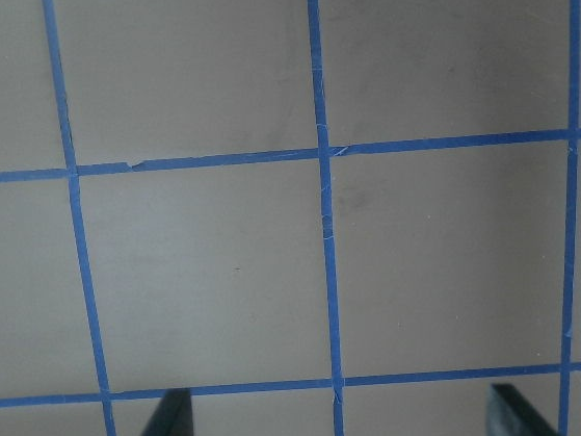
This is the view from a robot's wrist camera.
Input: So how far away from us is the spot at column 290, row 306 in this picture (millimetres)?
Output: 490 millimetres
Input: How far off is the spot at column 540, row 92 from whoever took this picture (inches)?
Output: 17.6 inches
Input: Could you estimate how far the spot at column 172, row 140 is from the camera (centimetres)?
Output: 46.6 centimetres
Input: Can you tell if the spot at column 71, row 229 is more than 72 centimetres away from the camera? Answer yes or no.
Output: no
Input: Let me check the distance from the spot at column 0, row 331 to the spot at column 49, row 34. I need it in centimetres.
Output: 30.2 centimetres
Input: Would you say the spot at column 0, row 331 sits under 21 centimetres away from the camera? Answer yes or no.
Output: no
